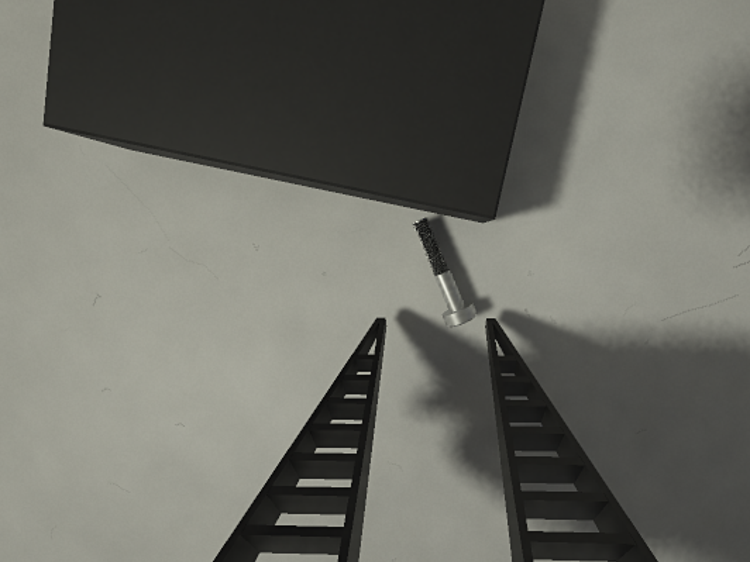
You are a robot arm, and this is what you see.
<question>Say whether the box at (305,58) is left of the gripper.</question>
<answer>Yep.</answer>
<question>Test item: indicate whether point (4,55) is located left or right of the gripper.</question>
<answer>Left.</answer>
<question>remaining fingertip advance to the bolt at (444,279)?</question>
<answer>~0.7 cm.</answer>
<question>How far left/right must the TCP travel to sit in line with the bolt at (444,279)?</question>
<answer>Right 0.3 cm.</answer>
